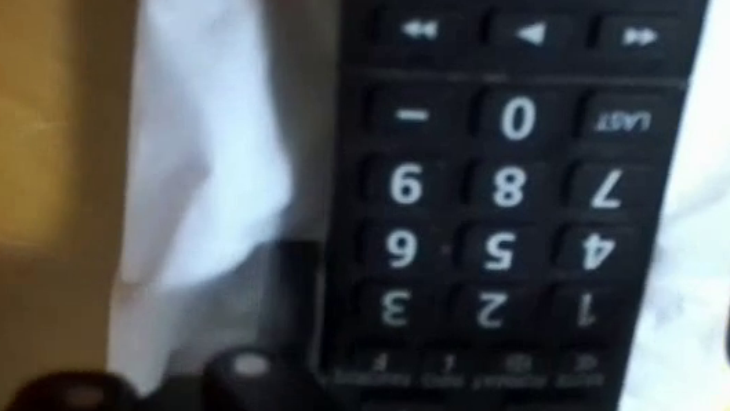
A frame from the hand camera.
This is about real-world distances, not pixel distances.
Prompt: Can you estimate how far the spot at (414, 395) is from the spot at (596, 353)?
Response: Around 29 millimeters

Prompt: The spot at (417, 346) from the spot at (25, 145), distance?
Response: Around 71 millimeters

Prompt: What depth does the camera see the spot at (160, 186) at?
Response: Around 152 millimeters

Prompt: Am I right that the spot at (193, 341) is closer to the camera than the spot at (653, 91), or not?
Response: Nope

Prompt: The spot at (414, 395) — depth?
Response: Around 161 millimeters

